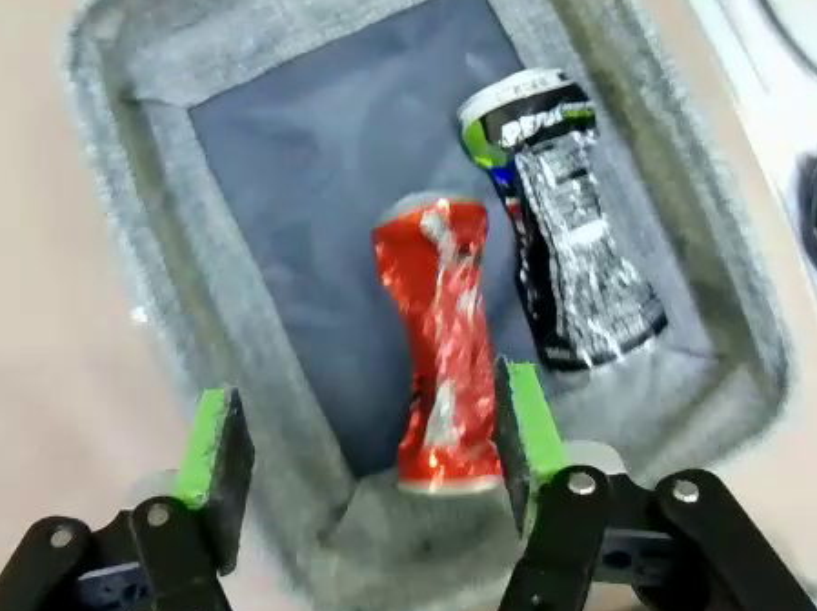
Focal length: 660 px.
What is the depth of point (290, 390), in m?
0.30
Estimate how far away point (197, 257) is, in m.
0.31
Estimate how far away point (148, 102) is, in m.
0.31
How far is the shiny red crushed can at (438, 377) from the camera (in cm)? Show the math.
True span ≈ 12.1 cm
Edges: (428, 196), (445, 494)
Span in pixels = √((445 - 428)² + (494 - 196)²) = 298 px
Depth = focal length × true span / span in pixels = 660 × 12.1 / 298 = 26.8 cm
